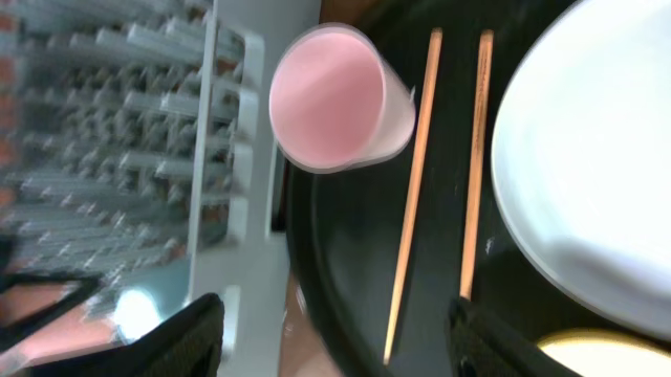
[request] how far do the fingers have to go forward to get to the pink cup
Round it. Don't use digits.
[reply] Fourteen centimetres.
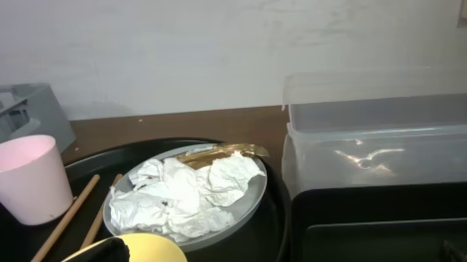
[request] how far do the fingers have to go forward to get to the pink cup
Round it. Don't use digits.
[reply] Twenty-one centimetres.
